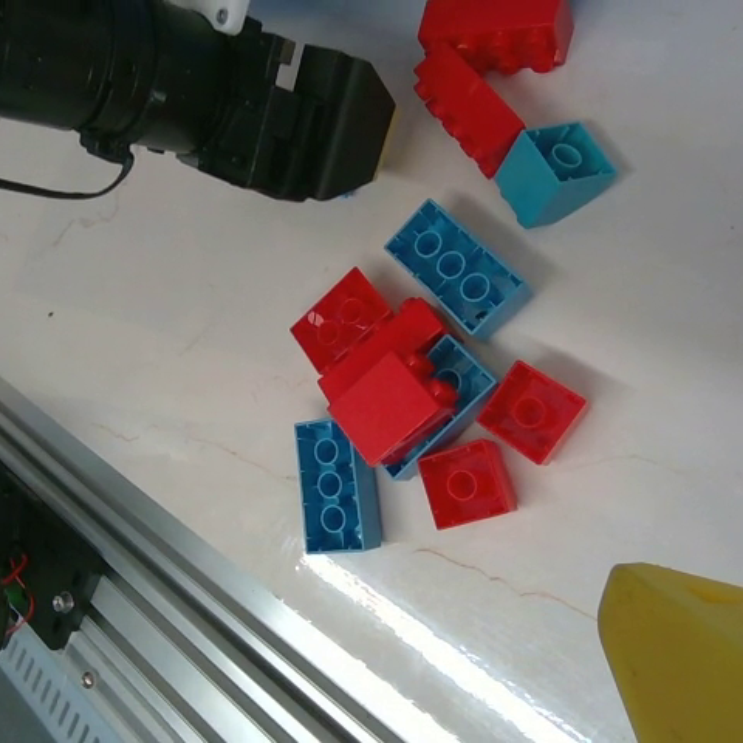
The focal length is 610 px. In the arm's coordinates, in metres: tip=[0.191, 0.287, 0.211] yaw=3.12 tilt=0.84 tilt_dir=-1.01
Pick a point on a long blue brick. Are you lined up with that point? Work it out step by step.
Long blue brick: pixel (338, 483)
Spot straight below the gripper: (538, 530)
Error right in the picture ≈ -0.090 m
Error up in the picture ≈ 0.020 m
Picture right, in the arm's axes = (cos(yaw), sin(yaw)) = (cos(3.12), sin(3.12)) = (-1.000, 0.022)
Picture up, in the arm's axes = (-sin(yaw), cos(yaw)) = (-0.022, -1.000)
Move = error right × picture right + error up × picture up = -0.090 × (-1.000, 0.022) + 0.020 × (-0.022, -1.000) = (0.090, -0.022) m
Target = tip + move = (0.191, 0.287) + (0.090, -0.022) = (0.281, 0.265) m
Distance to move = √(0.090² + (-0.022)²) = 0.093 m
Lined up (within 0.02 m)? 0.093 ≥ 0.02, so no
